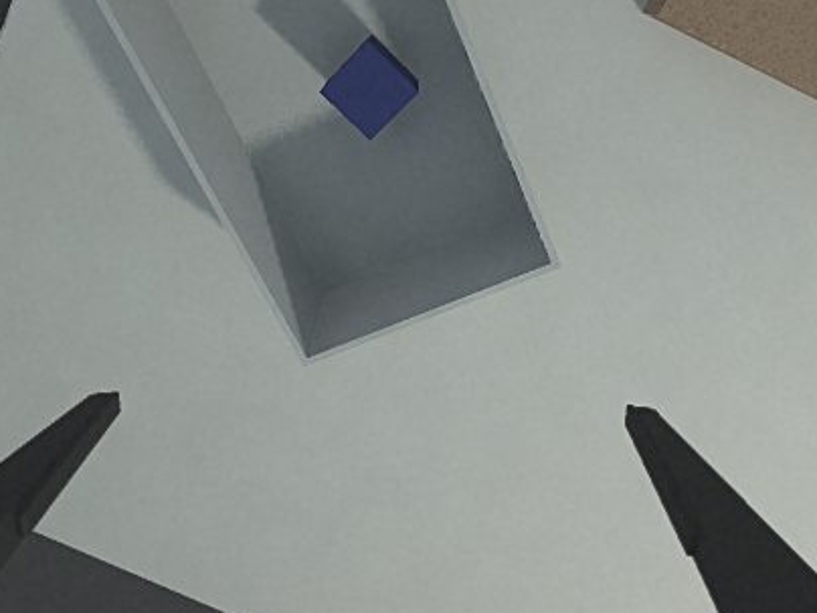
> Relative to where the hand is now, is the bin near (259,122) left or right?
left
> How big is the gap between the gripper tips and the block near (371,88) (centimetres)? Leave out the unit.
20.6
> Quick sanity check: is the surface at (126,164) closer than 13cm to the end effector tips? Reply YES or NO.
NO
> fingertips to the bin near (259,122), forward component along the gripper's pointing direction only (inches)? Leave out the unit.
9.2
